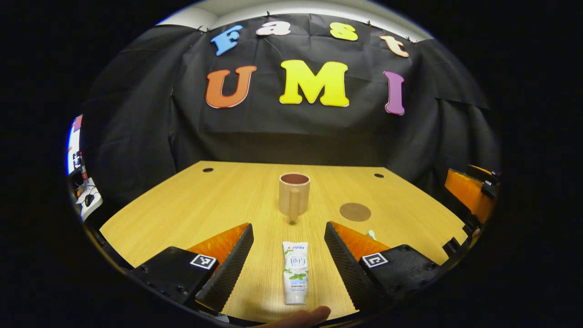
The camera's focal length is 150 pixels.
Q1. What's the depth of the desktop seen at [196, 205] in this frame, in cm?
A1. I'd estimate 32.8 cm.

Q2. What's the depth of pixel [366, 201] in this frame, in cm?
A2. I'd estimate 40.1 cm.

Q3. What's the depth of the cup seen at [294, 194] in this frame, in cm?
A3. I'd estimate 28.5 cm.

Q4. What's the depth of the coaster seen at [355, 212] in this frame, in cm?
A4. I'd estimate 34.9 cm.

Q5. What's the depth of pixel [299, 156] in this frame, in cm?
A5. I'd estimate 71.4 cm.

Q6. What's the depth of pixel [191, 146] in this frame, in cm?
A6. I'd estimate 69.6 cm.

